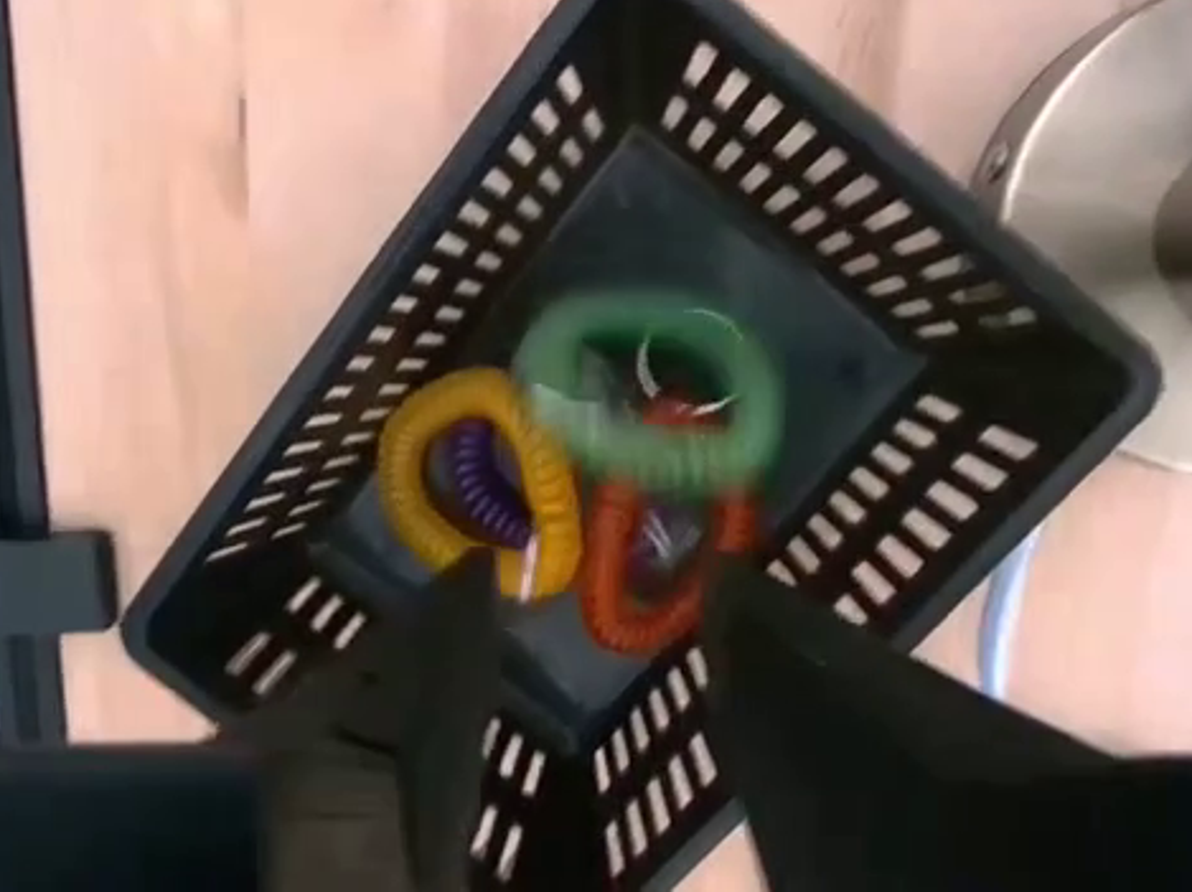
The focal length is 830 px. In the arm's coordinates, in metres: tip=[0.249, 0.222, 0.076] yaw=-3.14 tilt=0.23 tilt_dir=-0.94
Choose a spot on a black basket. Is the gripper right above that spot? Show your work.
Black basket: pixel (669, 158)
Where the gripper would land: (631, 477)
Gap right in the picture ≈ 0.006 m
Gap up in the picture ≈ 0.066 m
Picture right, in the arm's axes = (cos(yaw), sin(yaw)) = (cos(-3.14), sin(-3.14)) = (-1.000, -0.002)
Picture up, in the arm's axes = (-sin(yaw), cos(yaw)) = (0.002, -1.000)
Move = gap right × picture right + gap up × picture up = 0.006 × (-1.000, -0.002) + 0.066 × (0.002, -1.000) = (-0.006, -0.066) m
Target = tip + move = (0.249, 0.222) + (-0.006, -0.066) = (0.243, 0.156) m
Length of the move = √((-0.006)² + (-0.066)²) = 0.066 m
Lined up (within 0.02 m)? 0.066 ≥ 0.02, so no
